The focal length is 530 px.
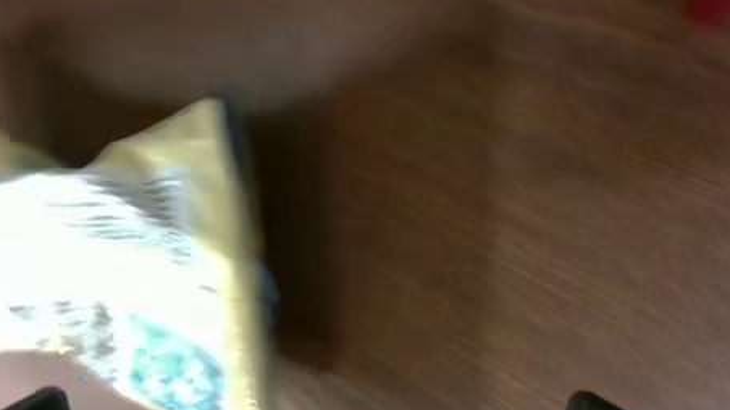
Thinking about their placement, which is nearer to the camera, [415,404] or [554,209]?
[554,209]

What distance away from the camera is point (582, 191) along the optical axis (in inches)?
5.50

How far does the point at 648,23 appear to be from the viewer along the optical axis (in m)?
0.13

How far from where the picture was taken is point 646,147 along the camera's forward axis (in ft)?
0.43

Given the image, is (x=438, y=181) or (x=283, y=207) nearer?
(x=438, y=181)

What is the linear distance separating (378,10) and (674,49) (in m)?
0.08

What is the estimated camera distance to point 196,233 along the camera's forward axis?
15.0 cm

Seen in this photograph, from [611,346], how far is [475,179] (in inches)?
2.24

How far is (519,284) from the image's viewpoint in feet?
0.50

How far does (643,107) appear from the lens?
0.13 m

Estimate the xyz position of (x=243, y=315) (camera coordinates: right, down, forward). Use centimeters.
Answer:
(-3.7, 3.4, 15.5)

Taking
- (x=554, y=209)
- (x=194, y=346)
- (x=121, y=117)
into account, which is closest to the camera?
(x=554, y=209)

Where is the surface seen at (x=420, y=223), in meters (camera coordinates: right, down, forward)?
(0.017, 0.006, 0.164)

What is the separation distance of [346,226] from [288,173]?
0.03 metres

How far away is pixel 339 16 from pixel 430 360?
0.11 metres

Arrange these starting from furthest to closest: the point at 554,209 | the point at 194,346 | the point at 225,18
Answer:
the point at 225,18 > the point at 194,346 > the point at 554,209

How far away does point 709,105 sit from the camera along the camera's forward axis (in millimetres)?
123

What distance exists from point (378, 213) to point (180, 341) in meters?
0.08

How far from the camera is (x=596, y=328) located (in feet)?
0.47

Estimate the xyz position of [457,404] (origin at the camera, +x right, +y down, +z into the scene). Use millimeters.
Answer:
(30, 65, 171)

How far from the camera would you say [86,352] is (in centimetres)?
20.0

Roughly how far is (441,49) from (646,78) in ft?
0.17

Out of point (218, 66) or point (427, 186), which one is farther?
point (218, 66)
